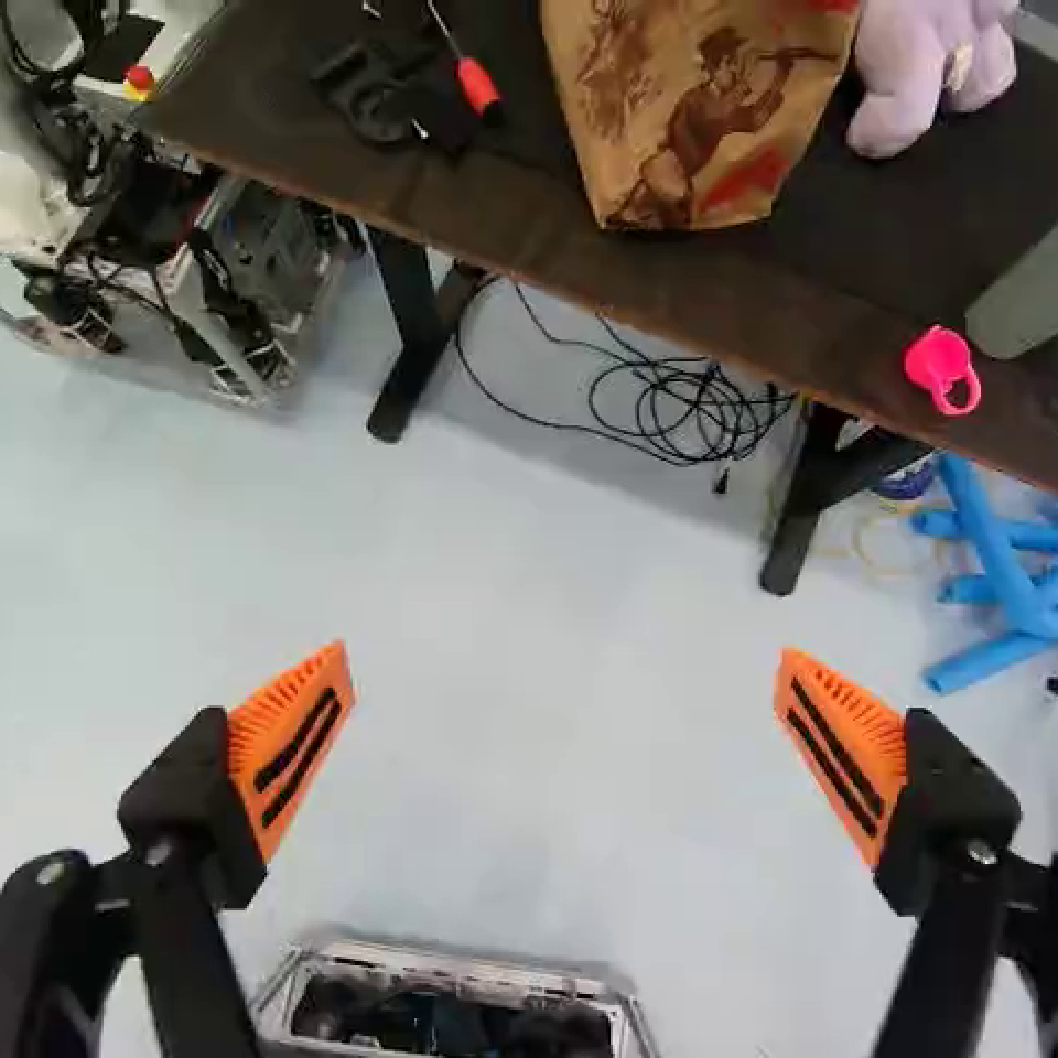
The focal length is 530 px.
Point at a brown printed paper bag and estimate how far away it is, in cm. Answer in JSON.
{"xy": [697, 106], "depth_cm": 40.1}
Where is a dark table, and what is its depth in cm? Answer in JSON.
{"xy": [468, 217], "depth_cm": 50.8}
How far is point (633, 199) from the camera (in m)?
0.477
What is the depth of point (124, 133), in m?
0.679
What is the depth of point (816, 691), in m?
0.154
